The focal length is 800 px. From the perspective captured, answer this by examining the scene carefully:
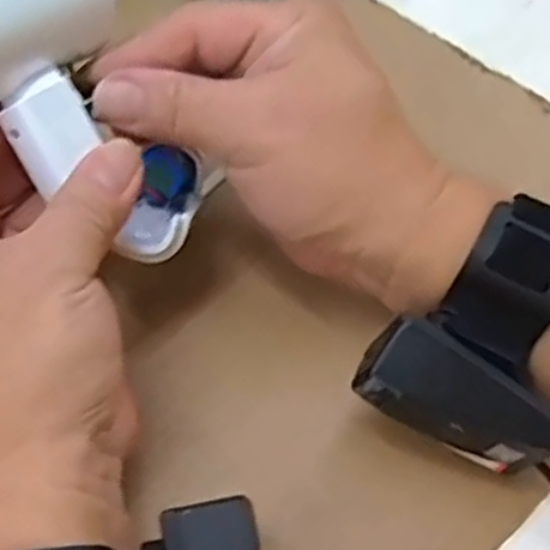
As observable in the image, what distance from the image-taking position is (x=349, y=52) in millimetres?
285

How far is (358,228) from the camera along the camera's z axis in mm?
284

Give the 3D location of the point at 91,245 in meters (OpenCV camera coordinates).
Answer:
(-0.060, -0.009, 0.262)

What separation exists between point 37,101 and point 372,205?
0.122 metres

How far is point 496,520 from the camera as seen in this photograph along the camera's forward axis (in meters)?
0.296

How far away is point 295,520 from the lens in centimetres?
30.1

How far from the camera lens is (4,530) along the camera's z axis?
226 millimetres

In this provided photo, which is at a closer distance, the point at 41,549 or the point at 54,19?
the point at 41,549

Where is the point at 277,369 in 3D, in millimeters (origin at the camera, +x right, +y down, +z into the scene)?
(1, 40, 336)

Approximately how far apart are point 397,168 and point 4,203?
15.2 centimetres

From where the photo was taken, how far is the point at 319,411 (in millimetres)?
324

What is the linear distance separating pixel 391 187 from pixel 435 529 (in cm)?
12.8

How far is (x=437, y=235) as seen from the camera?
0.929 feet

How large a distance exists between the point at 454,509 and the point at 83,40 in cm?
22.0

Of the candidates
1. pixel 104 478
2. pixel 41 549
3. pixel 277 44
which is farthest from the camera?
pixel 277 44

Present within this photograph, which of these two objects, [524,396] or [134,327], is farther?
[134,327]

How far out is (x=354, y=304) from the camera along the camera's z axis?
13.40 inches

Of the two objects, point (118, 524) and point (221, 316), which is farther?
point (221, 316)

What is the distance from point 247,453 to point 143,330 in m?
0.070

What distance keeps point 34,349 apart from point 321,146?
11.8cm

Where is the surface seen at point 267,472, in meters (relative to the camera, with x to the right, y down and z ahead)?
(-0.003, 0.079, 0.312)

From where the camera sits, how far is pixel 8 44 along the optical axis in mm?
265

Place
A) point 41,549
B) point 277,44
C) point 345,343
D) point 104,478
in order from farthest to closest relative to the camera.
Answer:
point 345,343, point 277,44, point 104,478, point 41,549
